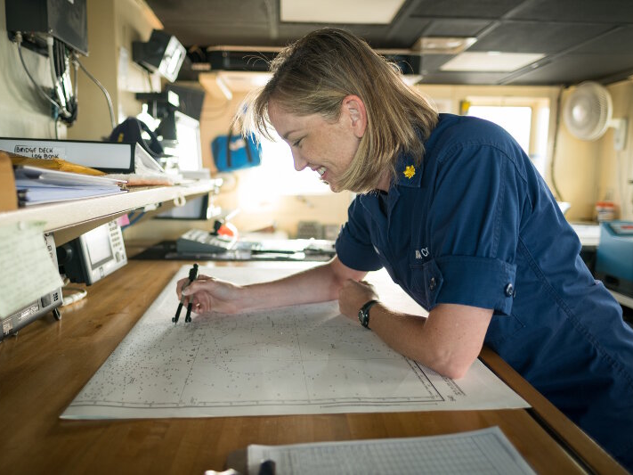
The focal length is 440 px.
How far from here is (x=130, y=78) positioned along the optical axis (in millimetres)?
2168

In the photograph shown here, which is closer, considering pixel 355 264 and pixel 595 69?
pixel 355 264

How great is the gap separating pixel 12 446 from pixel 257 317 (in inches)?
23.9

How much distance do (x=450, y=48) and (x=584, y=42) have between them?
90 cm

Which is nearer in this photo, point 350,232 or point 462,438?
point 462,438

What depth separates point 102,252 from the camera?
4.44 ft

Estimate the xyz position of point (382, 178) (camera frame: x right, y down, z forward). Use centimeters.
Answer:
(15, -14, 103)

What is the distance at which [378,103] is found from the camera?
3.10ft

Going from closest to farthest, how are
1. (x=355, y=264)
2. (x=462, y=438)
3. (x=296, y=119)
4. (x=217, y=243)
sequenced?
(x=462, y=438), (x=296, y=119), (x=355, y=264), (x=217, y=243)

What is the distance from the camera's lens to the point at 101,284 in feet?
4.71

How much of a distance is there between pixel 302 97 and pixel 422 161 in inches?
11.4

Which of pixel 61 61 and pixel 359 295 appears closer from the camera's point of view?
pixel 359 295

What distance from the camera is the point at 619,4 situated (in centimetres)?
233

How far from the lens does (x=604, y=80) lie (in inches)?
161

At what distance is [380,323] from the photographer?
96 cm

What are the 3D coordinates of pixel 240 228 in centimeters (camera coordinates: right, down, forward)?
(-76, -9, 435)

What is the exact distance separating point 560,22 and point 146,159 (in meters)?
2.50

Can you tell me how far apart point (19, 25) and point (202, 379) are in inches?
48.1

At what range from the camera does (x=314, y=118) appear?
0.96 meters

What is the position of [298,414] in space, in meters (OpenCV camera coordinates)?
(-0.03, 0.27, 0.67)

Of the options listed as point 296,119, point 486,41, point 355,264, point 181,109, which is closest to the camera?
point 296,119

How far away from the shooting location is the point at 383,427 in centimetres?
65

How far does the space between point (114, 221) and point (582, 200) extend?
4.60m
